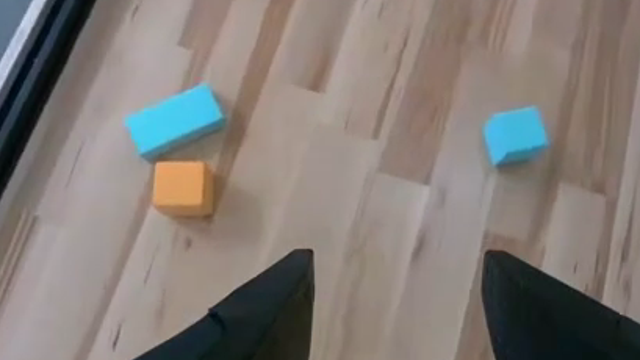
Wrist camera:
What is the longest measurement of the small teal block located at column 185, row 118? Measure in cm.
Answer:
6.0 centimeters
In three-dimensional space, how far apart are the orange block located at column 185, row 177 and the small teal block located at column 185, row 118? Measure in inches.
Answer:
1.9 inches
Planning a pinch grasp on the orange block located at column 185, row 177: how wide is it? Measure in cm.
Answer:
3.5 centimeters
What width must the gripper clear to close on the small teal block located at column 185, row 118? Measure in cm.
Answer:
3.2 centimeters
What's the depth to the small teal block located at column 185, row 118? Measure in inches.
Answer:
13.5 inches
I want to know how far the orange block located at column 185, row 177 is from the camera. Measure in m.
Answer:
0.319 meters
